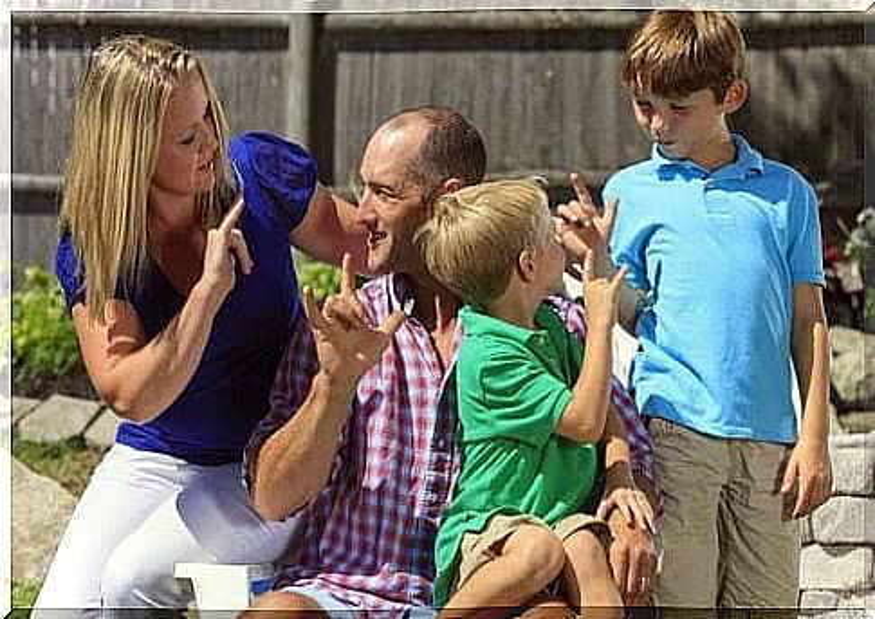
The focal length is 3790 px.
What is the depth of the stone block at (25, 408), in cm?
953.9
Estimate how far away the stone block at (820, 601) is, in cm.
765.6
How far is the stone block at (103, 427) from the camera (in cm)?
1034.4
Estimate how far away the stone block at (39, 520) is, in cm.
915.6
